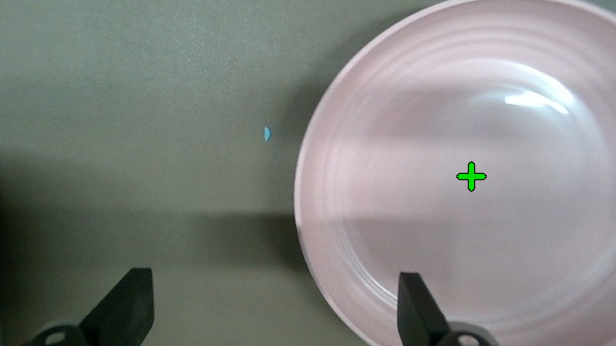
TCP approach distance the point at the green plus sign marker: 6.3 centimeters.
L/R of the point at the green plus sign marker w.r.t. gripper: Right.
